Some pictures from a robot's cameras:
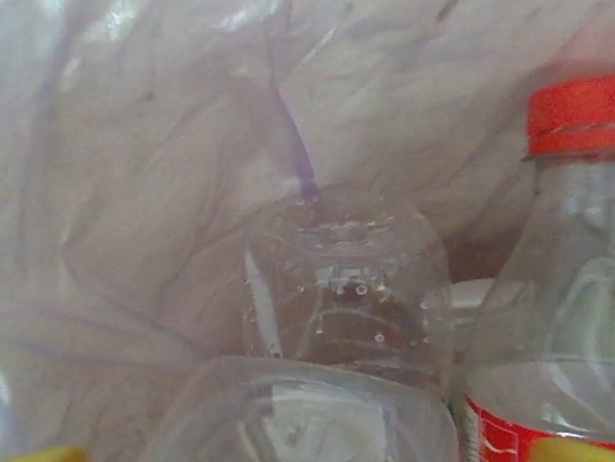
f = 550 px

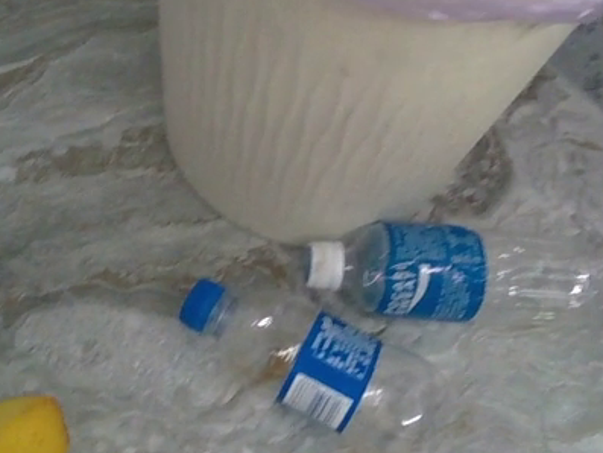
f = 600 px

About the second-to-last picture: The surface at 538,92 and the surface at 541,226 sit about 1.3 in from each other.
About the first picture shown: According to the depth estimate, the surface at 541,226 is 5.6 in from the camera.
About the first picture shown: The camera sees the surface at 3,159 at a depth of 3.8 in.
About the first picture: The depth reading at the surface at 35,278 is 4.3 in.
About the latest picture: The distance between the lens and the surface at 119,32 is 19.5 in.
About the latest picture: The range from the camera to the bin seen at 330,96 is 10.6 in.
